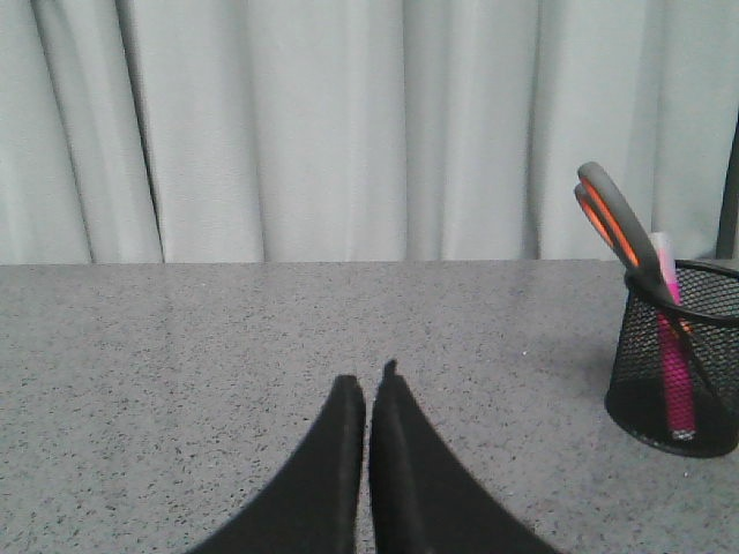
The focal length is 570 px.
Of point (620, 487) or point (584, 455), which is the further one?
point (584, 455)

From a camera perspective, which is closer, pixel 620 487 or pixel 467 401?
pixel 620 487

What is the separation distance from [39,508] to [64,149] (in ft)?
1.222

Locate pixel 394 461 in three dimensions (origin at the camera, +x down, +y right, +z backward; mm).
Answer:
(29, 3, -81)

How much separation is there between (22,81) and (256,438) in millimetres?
405

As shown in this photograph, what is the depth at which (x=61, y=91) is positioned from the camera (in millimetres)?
550

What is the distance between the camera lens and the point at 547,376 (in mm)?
429

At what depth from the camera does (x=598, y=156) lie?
0.606m

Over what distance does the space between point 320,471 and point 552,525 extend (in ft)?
0.886

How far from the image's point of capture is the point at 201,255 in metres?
0.617

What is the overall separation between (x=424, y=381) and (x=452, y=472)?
0.349 meters

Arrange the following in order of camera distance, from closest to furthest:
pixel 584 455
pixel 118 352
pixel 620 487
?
pixel 620 487 → pixel 584 455 → pixel 118 352

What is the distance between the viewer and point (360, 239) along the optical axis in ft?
2.034

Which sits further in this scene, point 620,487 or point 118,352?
point 118,352

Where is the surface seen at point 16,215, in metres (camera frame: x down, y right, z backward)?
(-0.039, -0.355, -0.577)

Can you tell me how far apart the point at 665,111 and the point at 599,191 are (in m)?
0.386

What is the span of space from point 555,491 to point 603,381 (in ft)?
0.426

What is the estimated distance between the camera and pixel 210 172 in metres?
0.581

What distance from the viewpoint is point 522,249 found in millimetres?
657

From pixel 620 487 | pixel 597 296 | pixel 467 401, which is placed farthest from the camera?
pixel 597 296

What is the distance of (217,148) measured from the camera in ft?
1.877

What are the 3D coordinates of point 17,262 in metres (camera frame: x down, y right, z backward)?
(0.009, -0.369, -0.602)

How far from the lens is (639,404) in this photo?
1.201 ft
